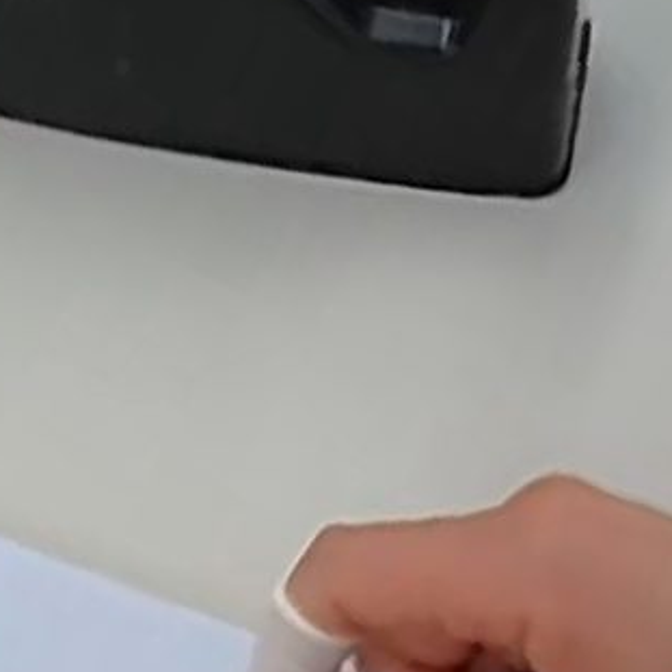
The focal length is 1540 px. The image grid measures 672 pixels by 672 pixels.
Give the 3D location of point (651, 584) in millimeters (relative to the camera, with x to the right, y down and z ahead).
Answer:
(55, 43, 273)

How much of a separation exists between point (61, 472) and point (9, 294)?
0.163ft

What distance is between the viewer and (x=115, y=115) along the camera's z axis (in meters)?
0.415

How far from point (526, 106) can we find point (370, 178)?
5.0 centimetres

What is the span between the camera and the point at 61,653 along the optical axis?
0.338m

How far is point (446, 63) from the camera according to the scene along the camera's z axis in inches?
15.03

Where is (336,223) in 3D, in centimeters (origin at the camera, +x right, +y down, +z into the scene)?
(0.0, -3.1, 42.6)

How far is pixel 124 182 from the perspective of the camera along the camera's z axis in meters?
0.415

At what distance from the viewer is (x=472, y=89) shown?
0.386m

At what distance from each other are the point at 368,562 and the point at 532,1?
0.495 ft

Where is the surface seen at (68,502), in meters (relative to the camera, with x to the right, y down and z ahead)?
(-0.066, 0.041, 0.385)

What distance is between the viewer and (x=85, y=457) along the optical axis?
38.9 cm

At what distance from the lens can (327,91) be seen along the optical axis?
0.392 m

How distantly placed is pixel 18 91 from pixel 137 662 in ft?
0.537

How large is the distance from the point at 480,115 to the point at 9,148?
13.0 centimetres

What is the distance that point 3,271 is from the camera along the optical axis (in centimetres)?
40.5

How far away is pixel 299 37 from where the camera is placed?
1.244 feet

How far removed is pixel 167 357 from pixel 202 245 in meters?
0.033
